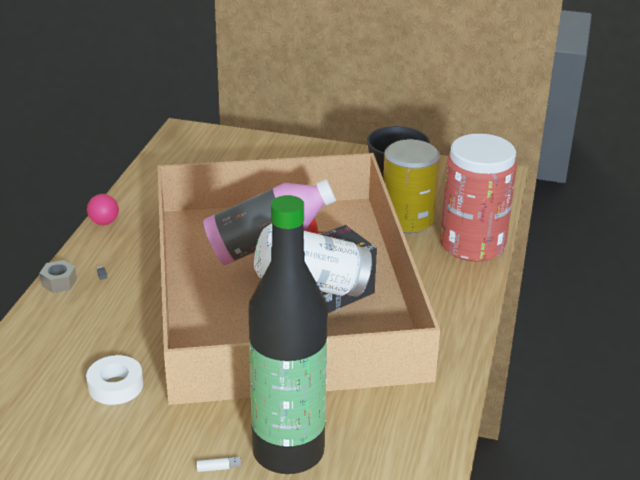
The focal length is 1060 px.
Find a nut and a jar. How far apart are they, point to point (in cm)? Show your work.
Nut: at (58, 276), depth ≈ 133.1 cm
Jar: at (478, 197), depth ≈ 134.6 cm
Gap in the image plane ≈ 53.7 cm
Depth gap = 134.6 − 133.1 = 1.5 cm
Total distance = √(gap in the image plane² + depth gap²) = √(53.7² + 1.5²) = 53.7 cm
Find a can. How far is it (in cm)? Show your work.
Location: (412, 182)
Edge pixels: (407, 232), (413, 140)
Span in pixels = √((413 − 407)² + (232 − 140)²) = 92 px
Real span ≈ 12.5 cm
Depth = focal length × real span ÷ span in pixels = 1060 × 12.5 ÷ 92 = 144.0 cm
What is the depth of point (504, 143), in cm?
136.8
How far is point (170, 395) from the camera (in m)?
1.162
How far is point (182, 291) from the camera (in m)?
1.338
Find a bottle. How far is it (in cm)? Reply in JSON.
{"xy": [254, 215], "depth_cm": 129.3}
